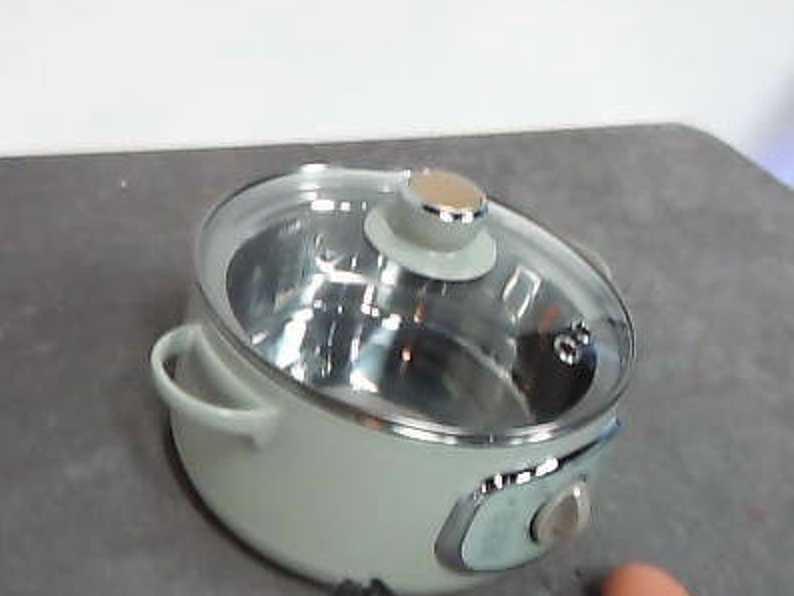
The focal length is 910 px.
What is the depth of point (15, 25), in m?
0.69
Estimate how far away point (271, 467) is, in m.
0.43
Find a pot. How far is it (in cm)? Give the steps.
Position in the image: (369, 477)
Opposite edges: (192, 301), (598, 460)
Span in the image = √((598 - 192)² + (460 - 301)²) = 436 px
True span ≈ 21.1 cm
Depth = focal length · true span / span in the image = 910 · 21.1 / 436 = 44.0 cm
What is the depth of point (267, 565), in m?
0.50
